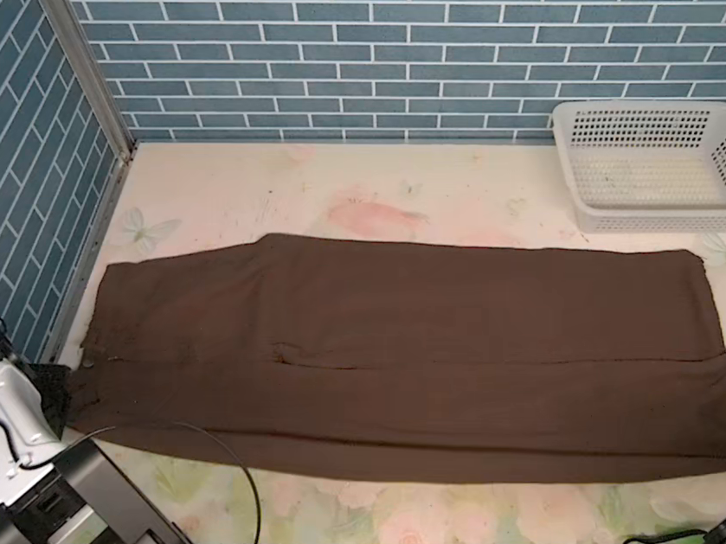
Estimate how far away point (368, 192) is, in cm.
115.8
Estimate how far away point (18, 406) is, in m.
0.50
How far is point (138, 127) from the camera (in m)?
1.25
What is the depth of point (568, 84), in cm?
116.8
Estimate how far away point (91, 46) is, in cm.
109.5
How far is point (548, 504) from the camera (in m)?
0.83
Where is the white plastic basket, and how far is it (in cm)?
(629, 166), 120.0 cm
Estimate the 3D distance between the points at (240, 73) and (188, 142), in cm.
21.8
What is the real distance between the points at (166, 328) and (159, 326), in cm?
1.2
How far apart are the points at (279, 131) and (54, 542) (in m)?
0.89
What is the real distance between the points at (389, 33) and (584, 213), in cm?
44.0
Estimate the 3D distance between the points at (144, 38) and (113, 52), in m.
0.07
